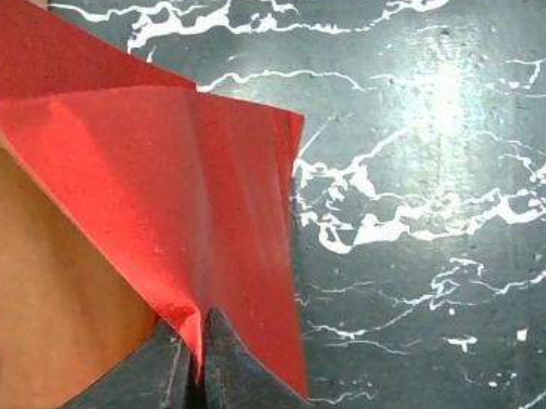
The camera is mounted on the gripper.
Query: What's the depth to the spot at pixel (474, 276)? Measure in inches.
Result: 14.1 in
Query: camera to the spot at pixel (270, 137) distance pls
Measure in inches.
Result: 11.8 in
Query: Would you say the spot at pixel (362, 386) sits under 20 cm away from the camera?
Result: no
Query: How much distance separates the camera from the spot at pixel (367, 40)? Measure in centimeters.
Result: 35.6 cm
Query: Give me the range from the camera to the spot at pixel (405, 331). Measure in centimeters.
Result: 35.9 cm
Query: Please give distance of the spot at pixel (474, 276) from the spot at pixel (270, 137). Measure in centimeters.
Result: 15.4 cm
